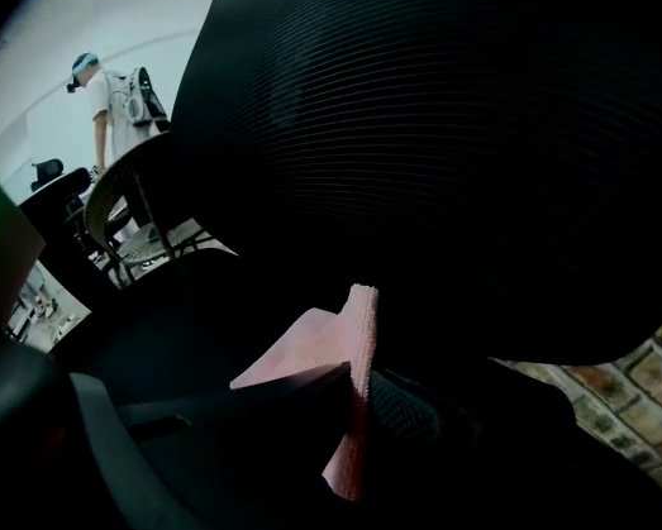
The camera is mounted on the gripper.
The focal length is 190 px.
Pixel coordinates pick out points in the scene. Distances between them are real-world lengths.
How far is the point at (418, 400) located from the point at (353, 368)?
approximately 1.8 inches

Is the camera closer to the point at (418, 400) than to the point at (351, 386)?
yes

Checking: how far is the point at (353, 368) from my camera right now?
approximately 3.9 inches

